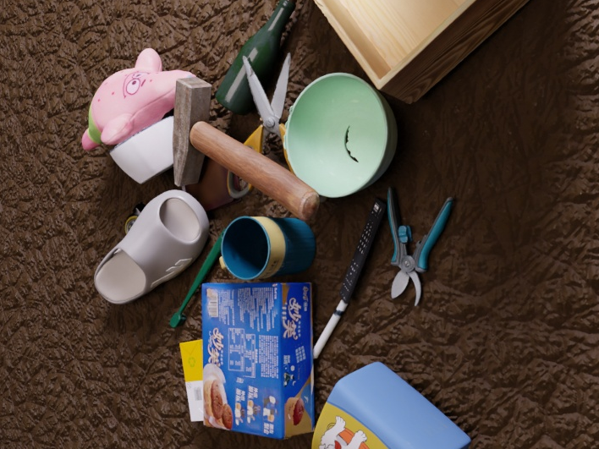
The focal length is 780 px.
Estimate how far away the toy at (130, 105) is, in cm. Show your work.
Edges: (84, 149), (186, 71)
Physical span parallel to the image plane ~ 19.9 cm
Span in the image = sqrt((186 - 84)**2 + (149 - 71)**2) = 128 px
Distance = focal length * physical span / span in the image = 780 * 19.9 / 128 = 121.3 cm
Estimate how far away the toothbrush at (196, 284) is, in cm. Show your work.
Edges: (225, 230), (170, 327)
Physical span parallel to the image plane ~ 17.0 cm
Span in the image = sqrt((225 - 170)**2 + (327 - 230)**2) = 112 px
Distance = focal length * physical span / span in the image = 780 * 17.0 / 112 = 118.4 cm
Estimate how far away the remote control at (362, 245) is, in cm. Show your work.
Edges: (384, 199), (341, 301)
Physical span parallel to the image plane ~ 14.2 cm
Span in the image = sqrt((384 - 341)**2 + (301 - 199)**2) = 111 px
Distance = focal length * physical span / span in the image = 780 * 14.2 / 111 = 99.8 cm
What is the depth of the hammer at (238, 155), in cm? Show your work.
Edges: (177, 84), (312, 219)
Physical span parallel to the image plane ~ 25.6 cm
Span in the image = sqrt((312 - 177)**2 + (219 - 84)**2) = 191 px
Distance = focal length * physical span / span in the image = 780 * 25.6 / 191 = 104.5 cm
